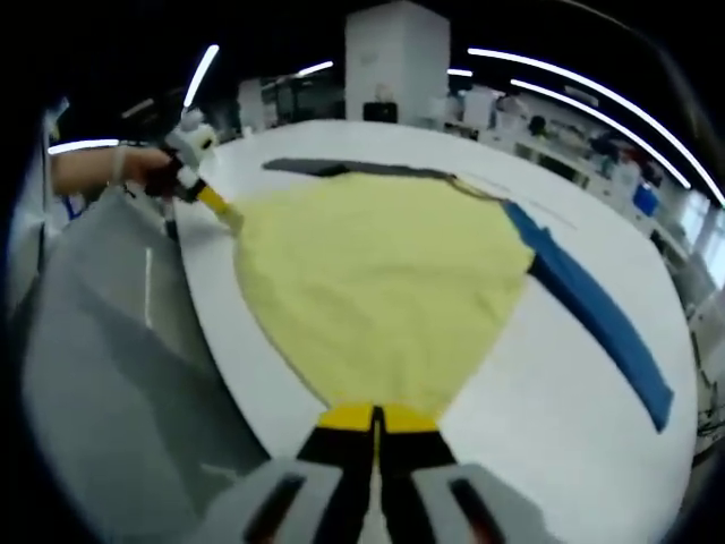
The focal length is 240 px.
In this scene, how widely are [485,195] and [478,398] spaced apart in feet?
1.184

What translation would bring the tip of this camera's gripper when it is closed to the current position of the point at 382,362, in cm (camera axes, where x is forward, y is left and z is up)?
(3.3, 0.5, 0.6)

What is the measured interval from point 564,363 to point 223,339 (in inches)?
11.71

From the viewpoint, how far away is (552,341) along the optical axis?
0.171 metres

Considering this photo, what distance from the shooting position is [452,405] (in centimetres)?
13.9

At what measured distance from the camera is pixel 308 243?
0.850 feet

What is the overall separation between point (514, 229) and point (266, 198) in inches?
15.77

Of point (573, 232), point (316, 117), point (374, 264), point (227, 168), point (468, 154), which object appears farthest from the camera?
point (316, 117)

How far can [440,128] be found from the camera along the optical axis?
2.320 m

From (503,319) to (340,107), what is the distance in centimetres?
473.3

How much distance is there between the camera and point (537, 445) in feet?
0.361

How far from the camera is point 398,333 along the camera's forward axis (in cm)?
17.8

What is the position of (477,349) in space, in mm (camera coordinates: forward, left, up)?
(167, -80, -45)

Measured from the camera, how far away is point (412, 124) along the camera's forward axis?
94.38 inches

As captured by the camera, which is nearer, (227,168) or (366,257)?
(366,257)

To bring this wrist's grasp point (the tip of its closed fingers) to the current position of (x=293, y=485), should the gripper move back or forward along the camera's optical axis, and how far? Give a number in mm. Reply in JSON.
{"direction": "back", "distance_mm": 83}

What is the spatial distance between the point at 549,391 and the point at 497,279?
4.83 inches

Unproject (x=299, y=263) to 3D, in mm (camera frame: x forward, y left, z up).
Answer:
(234, 76, 29)

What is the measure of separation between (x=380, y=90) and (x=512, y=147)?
1.673 metres

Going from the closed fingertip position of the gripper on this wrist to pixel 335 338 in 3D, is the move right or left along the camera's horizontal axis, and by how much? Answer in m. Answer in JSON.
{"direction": "left", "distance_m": 0.039}

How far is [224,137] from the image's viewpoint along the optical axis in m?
3.473

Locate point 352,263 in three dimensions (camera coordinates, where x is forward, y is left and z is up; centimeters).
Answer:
(23.4, 2.0, 2.8)

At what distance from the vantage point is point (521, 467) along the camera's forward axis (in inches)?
3.99

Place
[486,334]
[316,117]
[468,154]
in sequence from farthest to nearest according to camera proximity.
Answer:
1. [316,117]
2. [468,154]
3. [486,334]

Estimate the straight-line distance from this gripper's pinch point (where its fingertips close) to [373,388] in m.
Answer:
0.024

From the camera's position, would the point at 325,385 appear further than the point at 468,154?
No

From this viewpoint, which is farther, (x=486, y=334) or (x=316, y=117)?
(x=316, y=117)
